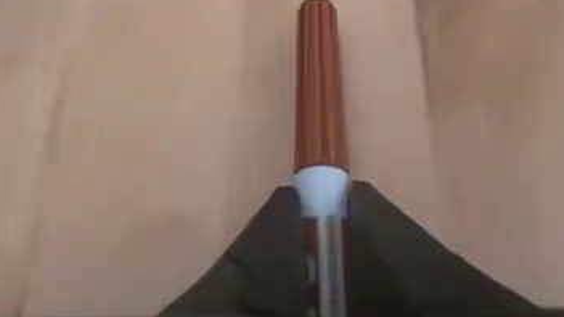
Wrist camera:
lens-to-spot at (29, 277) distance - 95 mm
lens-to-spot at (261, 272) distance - 69 mm
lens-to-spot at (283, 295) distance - 64 mm
